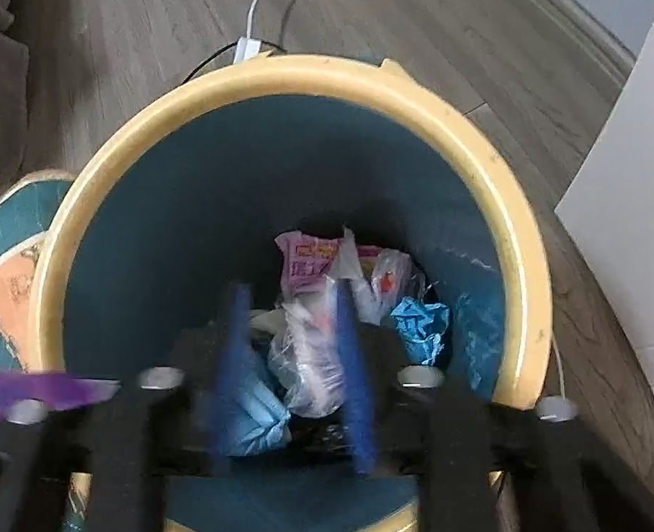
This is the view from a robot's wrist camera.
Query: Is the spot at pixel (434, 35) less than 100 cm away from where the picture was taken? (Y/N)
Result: Y
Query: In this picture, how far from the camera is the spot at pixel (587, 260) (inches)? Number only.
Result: 15.1
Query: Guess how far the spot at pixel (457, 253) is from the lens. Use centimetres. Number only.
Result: 25.9
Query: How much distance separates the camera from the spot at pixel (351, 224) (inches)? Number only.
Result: 14.3
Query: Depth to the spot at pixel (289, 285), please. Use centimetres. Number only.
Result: 38.7
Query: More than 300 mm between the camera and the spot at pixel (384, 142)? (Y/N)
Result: N
